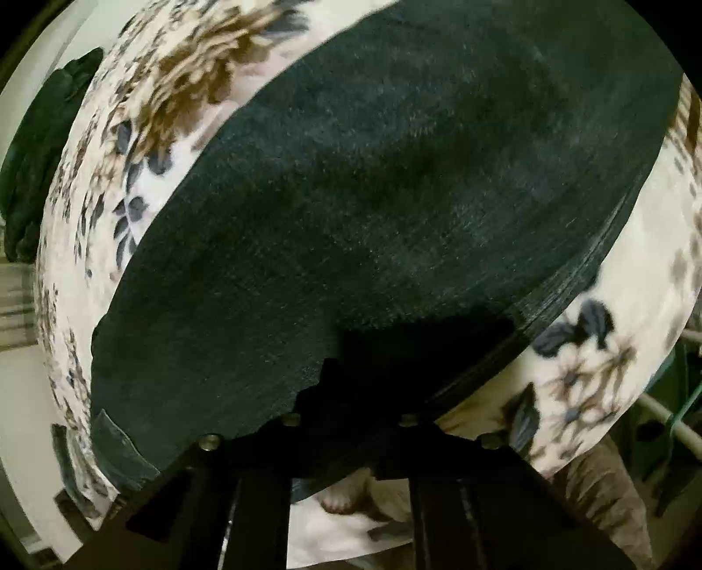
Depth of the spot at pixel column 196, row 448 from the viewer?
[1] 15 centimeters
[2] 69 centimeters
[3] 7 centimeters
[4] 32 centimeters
3
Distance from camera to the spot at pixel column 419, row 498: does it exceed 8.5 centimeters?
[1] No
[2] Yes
1
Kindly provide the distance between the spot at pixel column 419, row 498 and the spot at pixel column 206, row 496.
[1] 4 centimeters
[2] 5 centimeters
2
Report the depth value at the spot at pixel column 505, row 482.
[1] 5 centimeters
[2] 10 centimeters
1
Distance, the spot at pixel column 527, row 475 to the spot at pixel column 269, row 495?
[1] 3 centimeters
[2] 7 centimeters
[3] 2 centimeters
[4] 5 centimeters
2
